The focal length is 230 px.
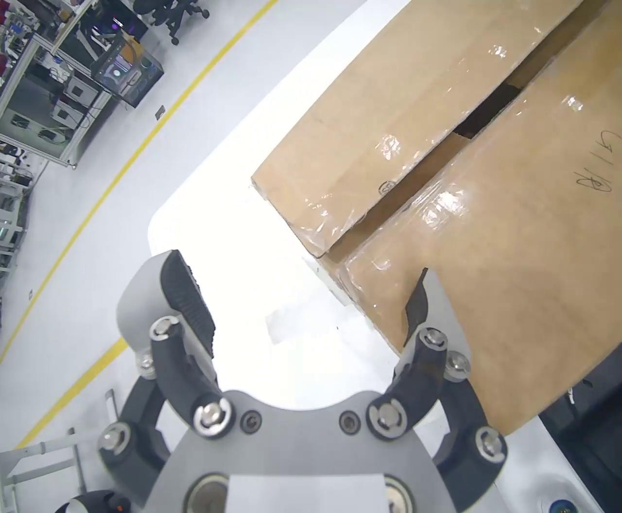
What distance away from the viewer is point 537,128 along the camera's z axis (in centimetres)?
11.5

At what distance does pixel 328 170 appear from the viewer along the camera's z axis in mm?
174

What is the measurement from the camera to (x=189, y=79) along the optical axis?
1845 mm

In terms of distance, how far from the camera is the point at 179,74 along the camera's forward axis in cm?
195.0

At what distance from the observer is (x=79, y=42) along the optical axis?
6.104 ft

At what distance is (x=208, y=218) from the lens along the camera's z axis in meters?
0.46

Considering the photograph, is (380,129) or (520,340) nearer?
(520,340)

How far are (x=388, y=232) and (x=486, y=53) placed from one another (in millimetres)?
136

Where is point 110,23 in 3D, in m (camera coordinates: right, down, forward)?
(-2.214, -2.710, 2.330)

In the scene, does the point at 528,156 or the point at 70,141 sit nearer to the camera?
the point at 528,156

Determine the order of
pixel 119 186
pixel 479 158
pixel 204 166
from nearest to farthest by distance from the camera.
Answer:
pixel 479 158 → pixel 204 166 → pixel 119 186

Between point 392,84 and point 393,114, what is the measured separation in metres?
0.03

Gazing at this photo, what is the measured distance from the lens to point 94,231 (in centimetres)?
203.6

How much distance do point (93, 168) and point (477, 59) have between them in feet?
10.95

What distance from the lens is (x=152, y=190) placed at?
1.73m

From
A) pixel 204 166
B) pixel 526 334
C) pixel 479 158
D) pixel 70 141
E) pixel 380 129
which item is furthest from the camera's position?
pixel 70 141

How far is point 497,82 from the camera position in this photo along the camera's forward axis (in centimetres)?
12.8

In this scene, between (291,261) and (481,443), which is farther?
(291,261)

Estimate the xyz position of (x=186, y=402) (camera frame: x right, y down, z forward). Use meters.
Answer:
(-0.032, 0.040, 0.063)

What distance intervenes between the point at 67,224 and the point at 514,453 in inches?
141.02

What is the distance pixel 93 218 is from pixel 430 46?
9.378 ft

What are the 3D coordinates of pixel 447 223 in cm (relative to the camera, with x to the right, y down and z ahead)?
(8.0, -1.9, 12.5)

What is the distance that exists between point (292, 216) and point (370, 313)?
9.1 centimetres
